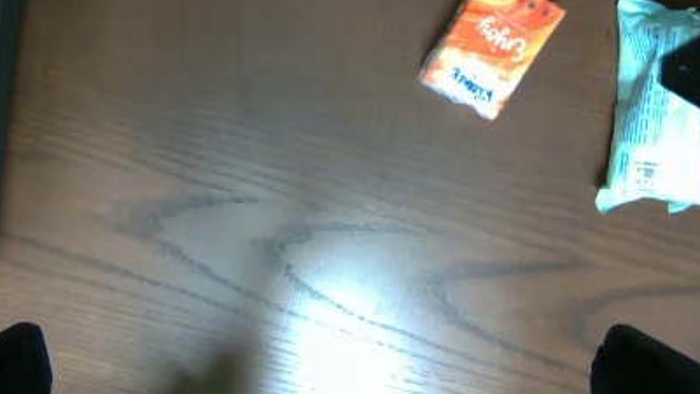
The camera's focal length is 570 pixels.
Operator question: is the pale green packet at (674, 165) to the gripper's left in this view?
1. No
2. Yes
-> 1. No
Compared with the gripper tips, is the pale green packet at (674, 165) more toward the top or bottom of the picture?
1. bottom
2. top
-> 2. top
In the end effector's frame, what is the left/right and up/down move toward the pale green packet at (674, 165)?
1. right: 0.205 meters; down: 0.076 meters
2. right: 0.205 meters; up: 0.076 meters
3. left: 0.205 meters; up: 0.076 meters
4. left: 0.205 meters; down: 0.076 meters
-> 1. right: 0.205 meters; down: 0.076 meters
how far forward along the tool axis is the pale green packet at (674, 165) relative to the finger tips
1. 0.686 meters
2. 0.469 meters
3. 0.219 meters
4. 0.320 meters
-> 3. 0.219 meters
